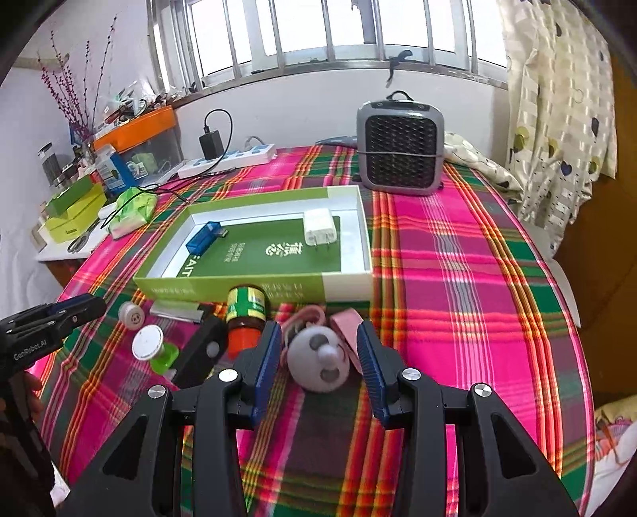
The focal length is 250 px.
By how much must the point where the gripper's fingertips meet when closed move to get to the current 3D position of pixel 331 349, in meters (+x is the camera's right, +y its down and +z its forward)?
(0.008, 0.016, 0.022)

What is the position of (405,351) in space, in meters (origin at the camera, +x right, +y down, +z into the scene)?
(0.064, 0.062, 0.164)

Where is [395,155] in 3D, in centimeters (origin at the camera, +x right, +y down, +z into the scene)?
(10.1, -14.4, 28.2)

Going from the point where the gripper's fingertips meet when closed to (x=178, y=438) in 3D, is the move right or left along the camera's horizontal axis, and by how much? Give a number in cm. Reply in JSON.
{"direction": "left", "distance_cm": 4.6}

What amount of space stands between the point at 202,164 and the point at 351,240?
0.46 meters

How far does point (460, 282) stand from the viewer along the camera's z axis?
0.20 metres

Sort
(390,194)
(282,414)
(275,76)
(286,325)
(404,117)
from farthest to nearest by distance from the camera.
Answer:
(275,76) > (390,194) > (404,117) > (286,325) > (282,414)

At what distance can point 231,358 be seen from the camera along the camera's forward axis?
6.33 inches

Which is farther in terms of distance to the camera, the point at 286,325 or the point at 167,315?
the point at 167,315

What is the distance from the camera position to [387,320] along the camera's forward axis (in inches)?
7.29

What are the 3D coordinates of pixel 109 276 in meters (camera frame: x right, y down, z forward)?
(-0.321, 0.015, 0.279)

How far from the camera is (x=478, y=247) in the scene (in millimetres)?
230

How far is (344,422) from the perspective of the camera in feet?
0.44

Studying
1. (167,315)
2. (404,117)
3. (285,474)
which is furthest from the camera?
(404,117)

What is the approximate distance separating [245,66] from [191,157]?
36.7cm

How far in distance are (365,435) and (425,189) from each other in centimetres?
29.8

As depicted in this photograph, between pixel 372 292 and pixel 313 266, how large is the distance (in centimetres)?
6.3

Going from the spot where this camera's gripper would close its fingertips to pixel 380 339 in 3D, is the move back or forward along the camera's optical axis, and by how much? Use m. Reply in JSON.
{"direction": "forward", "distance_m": 0.045}

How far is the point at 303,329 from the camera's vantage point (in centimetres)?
17.9

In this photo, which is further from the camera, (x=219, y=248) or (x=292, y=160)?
(x=292, y=160)

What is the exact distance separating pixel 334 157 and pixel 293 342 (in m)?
0.42

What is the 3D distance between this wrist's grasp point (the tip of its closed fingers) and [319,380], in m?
0.04

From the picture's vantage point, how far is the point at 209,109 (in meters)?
0.60

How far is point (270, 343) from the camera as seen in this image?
9.9cm

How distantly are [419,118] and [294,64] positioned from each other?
0.53 metres

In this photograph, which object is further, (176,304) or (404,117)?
(404,117)

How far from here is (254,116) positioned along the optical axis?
61.2 centimetres
